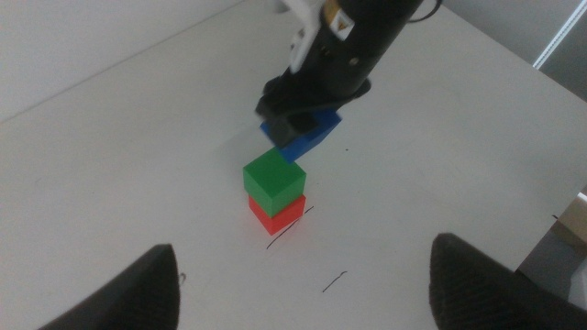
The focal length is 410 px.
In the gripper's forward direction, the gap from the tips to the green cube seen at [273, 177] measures 0.293 m.
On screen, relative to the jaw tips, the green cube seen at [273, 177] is higher.
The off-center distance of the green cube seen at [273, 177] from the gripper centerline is 0.024 m to the left.
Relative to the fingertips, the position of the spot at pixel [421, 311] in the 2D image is lower.
